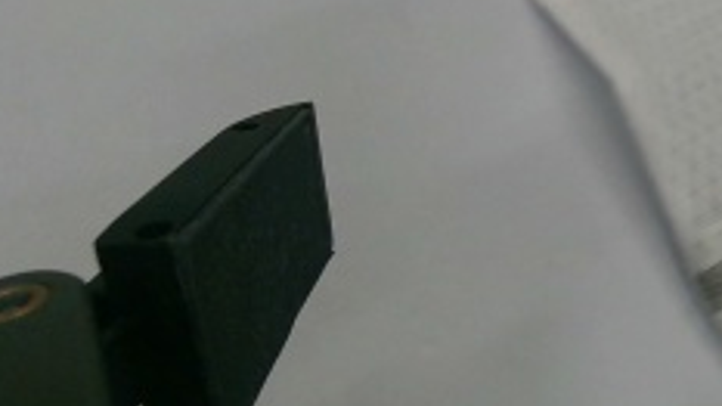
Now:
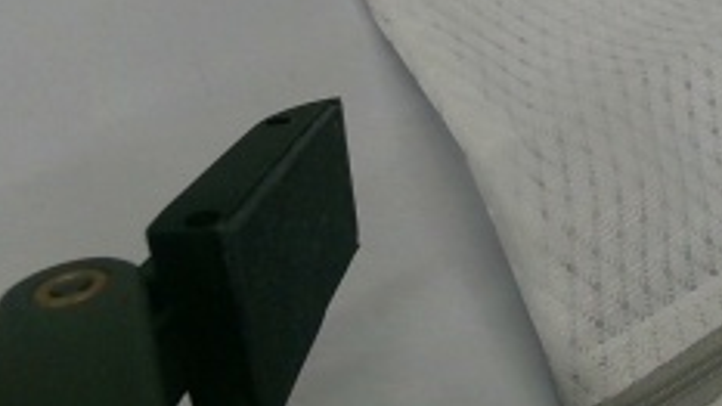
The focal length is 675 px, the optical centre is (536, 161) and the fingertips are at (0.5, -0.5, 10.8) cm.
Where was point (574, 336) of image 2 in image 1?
[697, 214]
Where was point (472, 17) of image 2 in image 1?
out of view
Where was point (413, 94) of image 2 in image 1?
[564, 45]
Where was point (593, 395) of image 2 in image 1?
[713, 256]
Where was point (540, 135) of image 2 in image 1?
[664, 76]
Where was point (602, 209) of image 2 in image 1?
[715, 126]
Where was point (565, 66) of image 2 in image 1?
[676, 32]
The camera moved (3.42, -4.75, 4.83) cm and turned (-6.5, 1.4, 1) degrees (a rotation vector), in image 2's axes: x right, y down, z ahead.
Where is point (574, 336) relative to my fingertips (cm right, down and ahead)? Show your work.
Same point in image 1: (697, 214)
Lens distortion: small
Without the rotation = (697, 214) rotated by (6.5, -1.4, -1) degrees = (680, 135)
Disparity in y = 135 − 336 = -201 px
Pixels from centre = 135 − 161 = -26 px
Depth = (focal length × move down − pixels from centre × move ahead) / disparity = (675 × (-4.75) − (-26) × 4.83) / (-201) = (-3206.25 − (-125.58)) / (-201) = -3080.67 / (-201) = 15.3 cm
Right of the camera = (x − centre x) × depth / focal length = (574 − 536) × 15.3 / 675 = 0.9 cm
Down from the camera = (y − centre y) × depth / focal length = (336 − 161) × 15.3 / 675 = 4.0 cm
Offset = (right, down, depth) − fingertips = (0.9, 4.0, 15.3) − (0.5, -0.5, 10.8) = (0.4, 4.5, 4.5) cm
Between the fingers? no
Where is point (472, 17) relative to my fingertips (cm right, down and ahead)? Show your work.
Same point in image 1: out of view, so can't triangulate
Estimated depth ≈ 18.3 cm
Right of the camera = (x − centre x) × depth / focal length = (472 − 536) × 18.3 / 675 = -1.7 cm
Down from the camera = (y − centre y) × depth / focal length = (17 − 161) × 18.3 / 675 = -3.9 cm
Offset = (right, down, depth) − fingertips = (-1.7, -3.9, 18.3) − (0.5, -0.5, 10.8) = (-2.2, -3.4, 7.5) cm
Between the fingers? no
